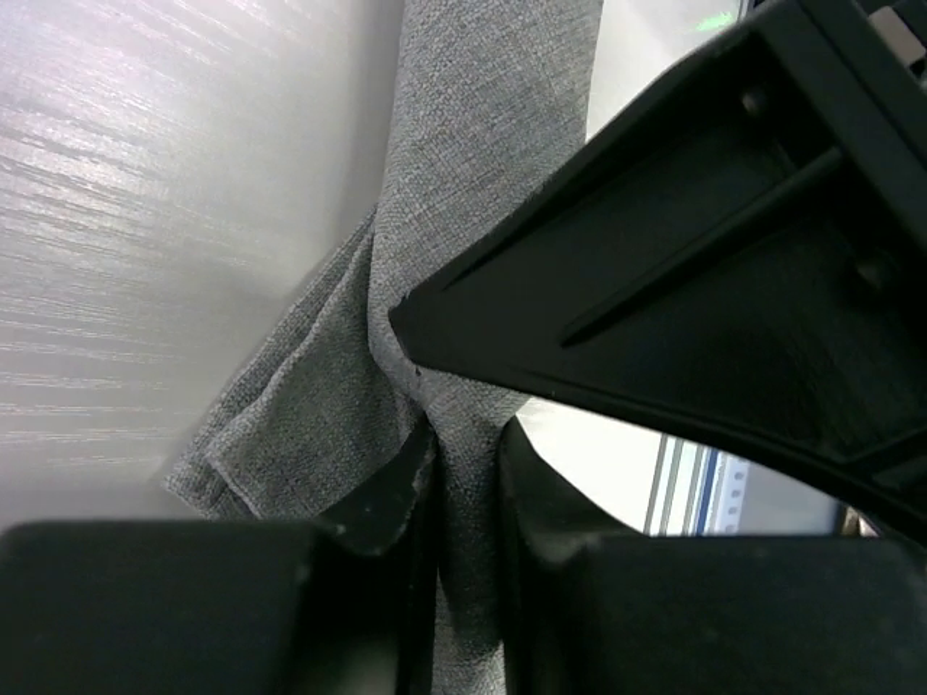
**Question:** Give me the fingertip distance to the cloth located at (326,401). (in m)
**Answer:** 0.039

